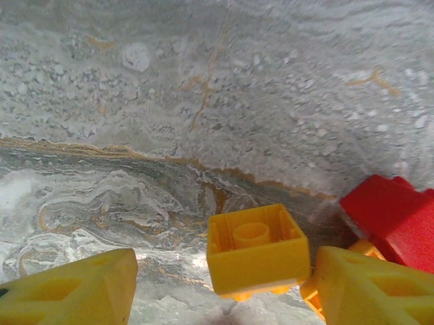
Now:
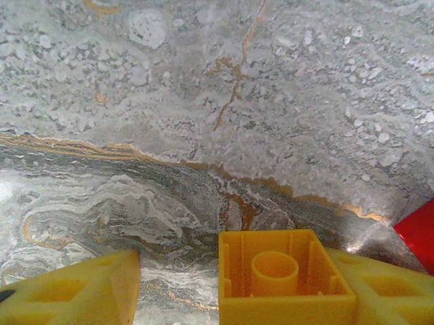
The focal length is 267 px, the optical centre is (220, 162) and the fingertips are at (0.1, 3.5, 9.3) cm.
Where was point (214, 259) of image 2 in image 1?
[195, 238]
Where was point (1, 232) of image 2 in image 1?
[20, 222]
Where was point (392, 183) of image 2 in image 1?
[332, 169]
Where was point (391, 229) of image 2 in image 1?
[337, 206]
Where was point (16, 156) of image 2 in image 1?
[34, 158]
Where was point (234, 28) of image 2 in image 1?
[201, 55]
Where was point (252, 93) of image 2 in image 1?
[217, 102]
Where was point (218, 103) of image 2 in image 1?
[191, 111]
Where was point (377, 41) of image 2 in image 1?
[308, 60]
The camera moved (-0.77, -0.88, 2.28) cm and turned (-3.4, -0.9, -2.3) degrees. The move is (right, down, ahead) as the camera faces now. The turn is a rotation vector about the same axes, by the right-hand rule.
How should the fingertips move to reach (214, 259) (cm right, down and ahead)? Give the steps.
Match in image 1: (195, 238)
Lens distortion: small
Corrected for the turn = (195, 238) rotated by (3.4, 0.9, 2.3) degrees = (197, 220)
Disparity in y = 220 - 259 = -39 px
Pixels from centre = 220 - 162 = 58 px
Depth = (focal length × move down - pixels from centre × move ahead) / disparity = (267 × (-0.88) - 58 × 2.28) / (-39) = (-234.96 - 132.24) / (-39) = -367.2 / (-39) = 9.4 cm
Right of the camera = (x - centre x) × depth / focal length = (214 - 220) × 9.4 / 267 = -0.2 cm
Down from the camera = (y - centre y) × depth / focal length = (259 - 162) × 9.4 / 267 = 3.4 cm
From the fingertips = (right, down, depth) - fingertips = (-0.2, 3.4, 9.4) - (0.1, 3.5, 9.3) = (-0.3, -0.1, 0.1) cm
Would closing now pinch that exact spot? yes
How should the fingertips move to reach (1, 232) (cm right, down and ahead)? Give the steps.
Match in image 1: (20, 222)
Lens distortion: small
Corrected for the turn = (20, 222) rotated by (3.4, 0.9, 2.3) degrees = (27, 197)
Disparity in y = 197 - 232 = -35 px
Pixels from centre = 197 - 162 = 35 px
Depth = (focal length × move down - pixels from centre × move ahead) / disparity = (267 × (-0.88) - 35 × 2.28) / (-35) = (-234.96 - 79.8) / (-35) = -314.76 / (-35) = 9.0 cm
Right of the camera = (x - centre x) × depth / focal length = (1 - 220) × 9.0 / 267 = -7.4 cm
Down from the camera = (y - centre y) × depth / focal length = (232 - 162) × 9.0 / 267 = 2.4 cm
From the fingertips = (right, down, depth) - fingertips = (-7.4, 2.4, 9.0) - (0.1, 3.5, 9.3) = (-7.5, -1.1, -0.3) cm
Would closing now pinch that exact spot? no
